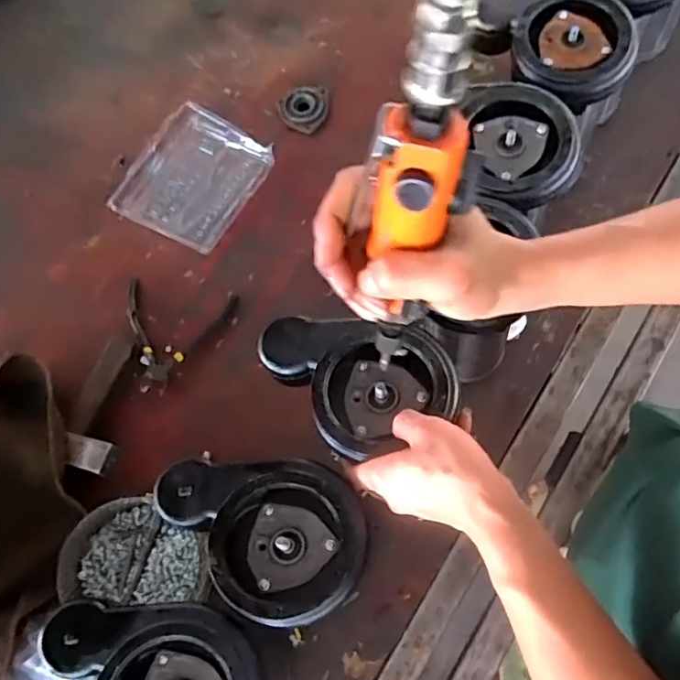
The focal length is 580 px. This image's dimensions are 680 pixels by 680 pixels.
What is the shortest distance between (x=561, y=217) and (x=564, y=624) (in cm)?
56.6

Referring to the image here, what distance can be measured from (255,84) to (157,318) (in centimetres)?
35.9

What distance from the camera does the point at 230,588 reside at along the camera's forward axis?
407 millimetres

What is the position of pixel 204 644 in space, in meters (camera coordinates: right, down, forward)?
(-0.096, 0.221, 0.401)

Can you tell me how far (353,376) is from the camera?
49.3 cm

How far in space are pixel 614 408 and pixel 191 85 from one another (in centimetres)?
69.6

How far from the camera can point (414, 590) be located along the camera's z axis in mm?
561

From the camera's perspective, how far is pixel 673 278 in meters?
0.349

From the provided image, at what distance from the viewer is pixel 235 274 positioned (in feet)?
2.483

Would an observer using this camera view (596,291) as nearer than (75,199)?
Yes

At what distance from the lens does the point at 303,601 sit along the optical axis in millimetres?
397

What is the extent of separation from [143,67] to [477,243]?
0.742 m

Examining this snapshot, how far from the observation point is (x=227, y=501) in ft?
1.455

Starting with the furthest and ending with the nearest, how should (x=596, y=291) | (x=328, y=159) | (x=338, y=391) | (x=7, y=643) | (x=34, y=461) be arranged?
(x=328, y=159) > (x=34, y=461) > (x=7, y=643) > (x=338, y=391) > (x=596, y=291)

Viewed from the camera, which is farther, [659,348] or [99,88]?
[99,88]

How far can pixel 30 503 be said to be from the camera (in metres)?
0.631

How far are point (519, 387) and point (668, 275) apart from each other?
0.309 metres

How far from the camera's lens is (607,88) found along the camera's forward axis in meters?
0.570

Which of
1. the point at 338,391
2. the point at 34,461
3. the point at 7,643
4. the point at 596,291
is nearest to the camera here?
the point at 596,291

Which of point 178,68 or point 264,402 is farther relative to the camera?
point 178,68

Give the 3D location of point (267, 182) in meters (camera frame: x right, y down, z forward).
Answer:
(-0.082, -0.186, 0.796)

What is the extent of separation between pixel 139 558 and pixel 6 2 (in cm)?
81.0

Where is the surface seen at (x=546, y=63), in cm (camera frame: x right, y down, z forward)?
(20.4, -25.7, 58.7)
